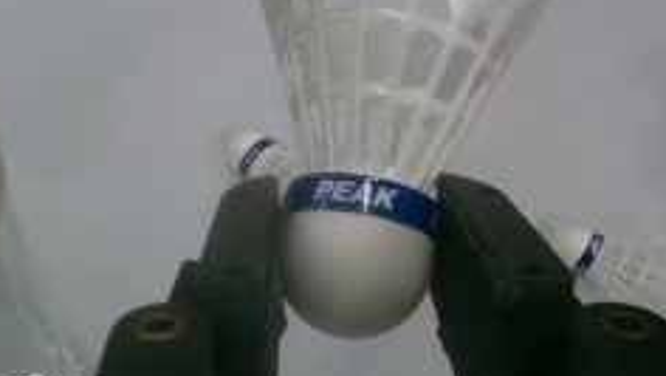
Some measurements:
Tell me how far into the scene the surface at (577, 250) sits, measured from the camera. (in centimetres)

33.8cm

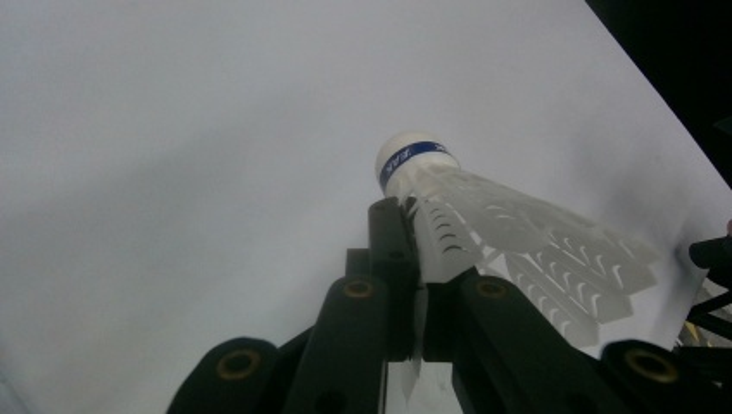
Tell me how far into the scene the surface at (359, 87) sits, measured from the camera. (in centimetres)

26.5cm

